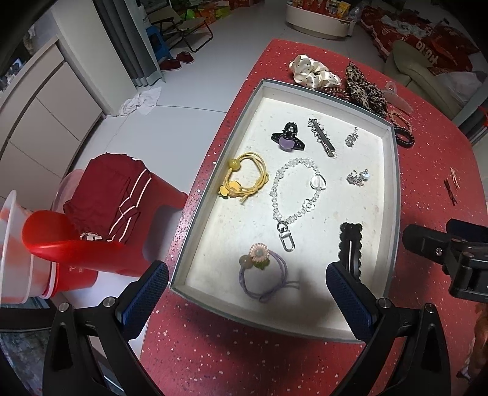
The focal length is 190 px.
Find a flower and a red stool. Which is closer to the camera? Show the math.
Flower: pixel (258, 252), depth ≈ 17.9 cm
Red stool: pixel (105, 256), depth ≈ 39.2 cm
Comparison: 17.9 < 39.2
Closer: flower
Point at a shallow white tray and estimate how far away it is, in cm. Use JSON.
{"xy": [224, 227], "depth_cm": 19.8}
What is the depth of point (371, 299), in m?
0.065
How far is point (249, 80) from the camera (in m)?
0.270
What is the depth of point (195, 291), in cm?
17.4
